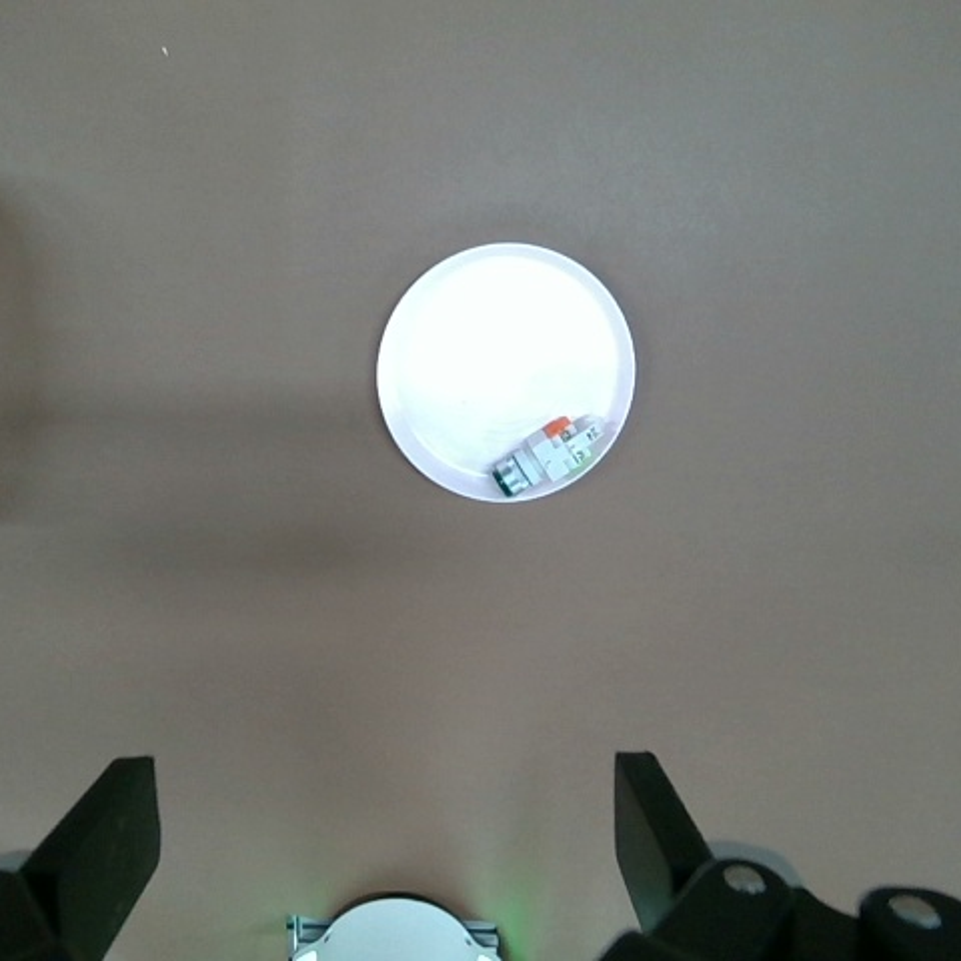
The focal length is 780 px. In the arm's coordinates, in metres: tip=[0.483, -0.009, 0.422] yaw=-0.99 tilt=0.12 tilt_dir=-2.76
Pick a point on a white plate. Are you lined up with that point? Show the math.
White plate: pixel (505, 341)
Where the gripper would land: (430, 429)
Error right in the picture ≈ 0.055 m
Error up in the picture ≈ 0.063 m
Picture right, in the arm's axes = (cos(yaw), sin(yaw)) = (cos(-0.99), sin(-0.99)) = (0.549, -0.836)
Picture up, in the arm's axes = (-sin(yaw), cos(yaw)) = (0.836, 0.549)
Move = error right · picture right + error up · picture up = 0.055 · (0.549, -0.836) + 0.063 · (0.836, 0.549) = (0.083, -0.011) m
New position = tip + move = (0.483, -0.009) + (0.083, -0.011) = (0.566, -0.020) m
Length of the move = √(0.083² + (-0.011)²) = 0.084 m
Lined up (within 0.02 m)? 0.084 ≥ 0.02, so no
